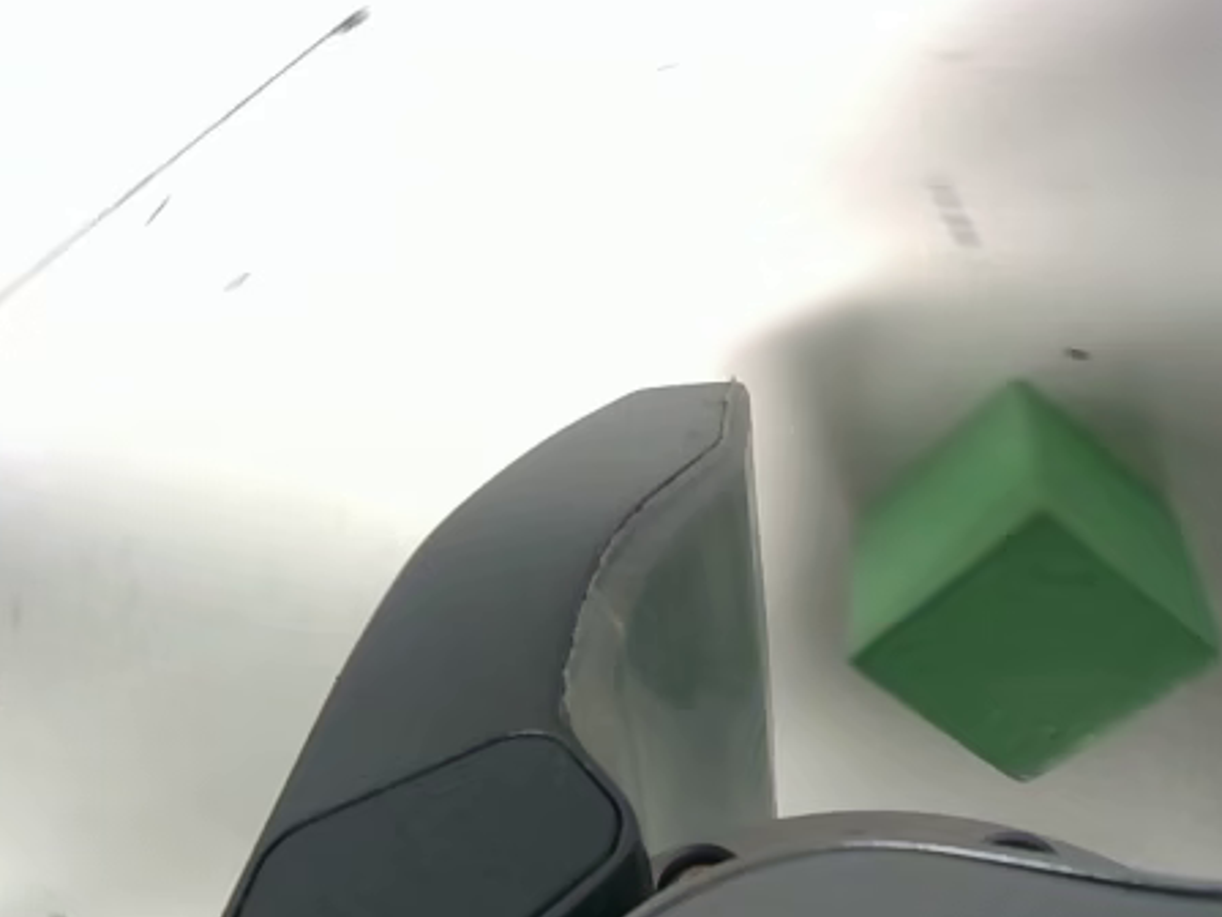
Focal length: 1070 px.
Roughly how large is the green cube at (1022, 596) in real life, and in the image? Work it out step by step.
True size ≈ 5.4 cm
Opposite edges: (903, 476), (1134, 708)
Size in the image = √((1134 - 903)² + (708 - 476)²) = 327 px
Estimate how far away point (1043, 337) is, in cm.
17.4
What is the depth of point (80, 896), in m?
0.304
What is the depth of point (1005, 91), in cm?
15.4
